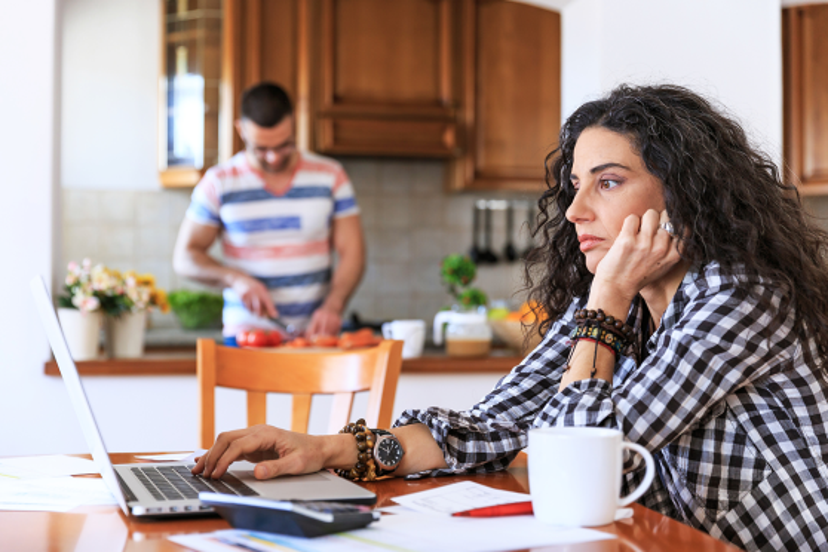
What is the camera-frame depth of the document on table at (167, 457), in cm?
126.1
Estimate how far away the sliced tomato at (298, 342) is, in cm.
250.4
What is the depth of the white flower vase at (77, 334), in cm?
242.4
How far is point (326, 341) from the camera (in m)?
2.518
